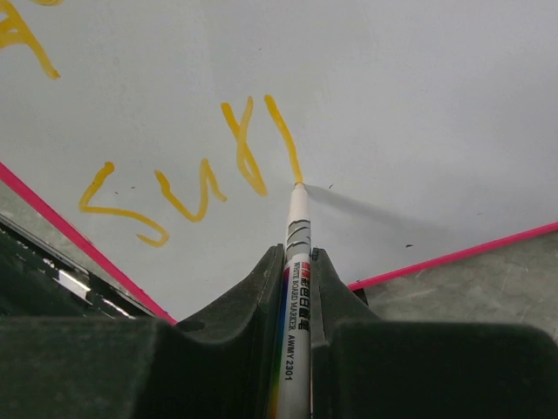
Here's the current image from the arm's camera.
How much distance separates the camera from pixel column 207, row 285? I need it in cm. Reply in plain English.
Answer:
The depth at pixel column 207, row 285 is 23.2 cm.
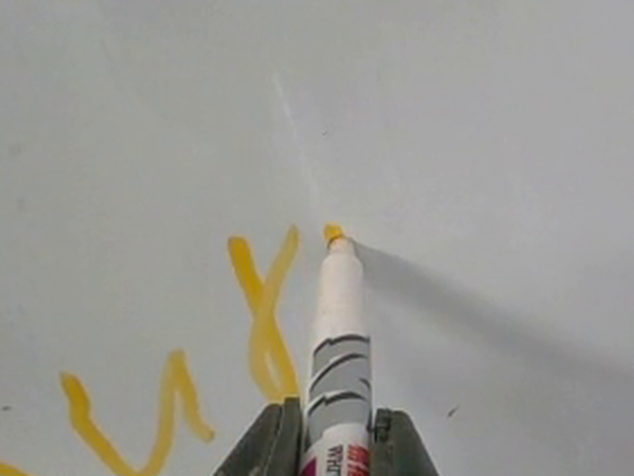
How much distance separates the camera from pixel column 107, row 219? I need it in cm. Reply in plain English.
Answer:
The depth at pixel column 107, row 219 is 17.8 cm.
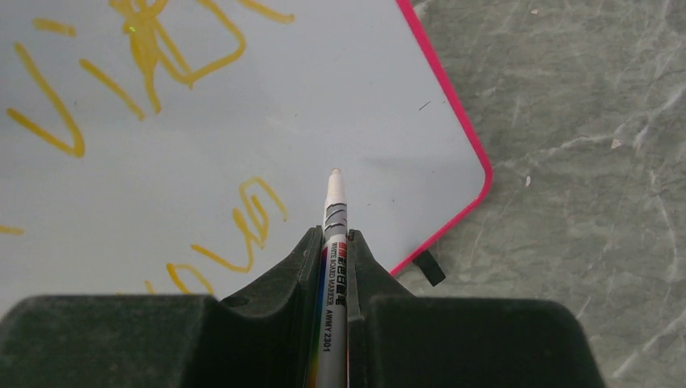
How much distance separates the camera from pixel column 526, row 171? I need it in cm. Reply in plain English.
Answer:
The depth at pixel column 526, row 171 is 28.9 cm.
